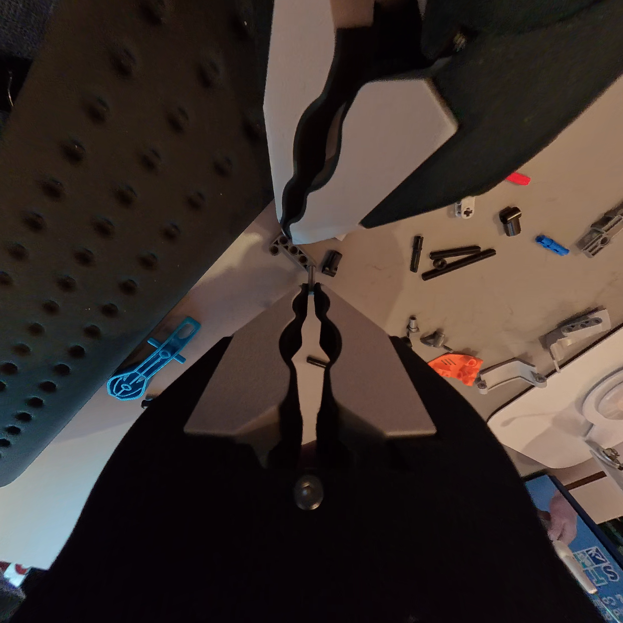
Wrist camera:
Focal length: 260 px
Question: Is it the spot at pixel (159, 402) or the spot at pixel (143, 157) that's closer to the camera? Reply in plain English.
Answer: The spot at pixel (159, 402) is closest.

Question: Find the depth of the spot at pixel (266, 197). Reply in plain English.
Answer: Roughly 13.5cm.

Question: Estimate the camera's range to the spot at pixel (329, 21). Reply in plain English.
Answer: Roughly 6.3cm.

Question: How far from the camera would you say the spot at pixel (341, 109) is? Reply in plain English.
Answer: The spot at pixel (341, 109) sits about 9.8cm away.

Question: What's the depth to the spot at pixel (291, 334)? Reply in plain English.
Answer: It's roughly 10.0cm from the lens.

